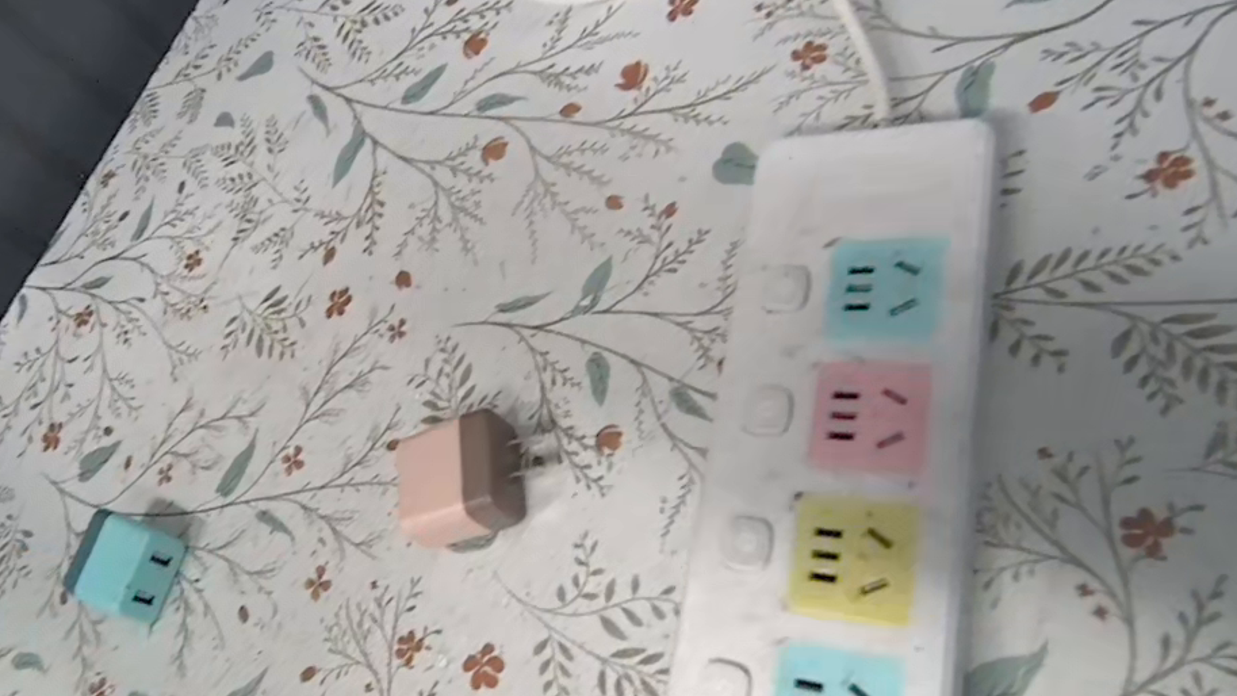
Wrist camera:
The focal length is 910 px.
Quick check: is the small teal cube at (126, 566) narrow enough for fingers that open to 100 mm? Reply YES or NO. YES
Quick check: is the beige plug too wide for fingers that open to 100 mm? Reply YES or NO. NO
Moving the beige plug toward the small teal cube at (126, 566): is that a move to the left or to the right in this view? Left
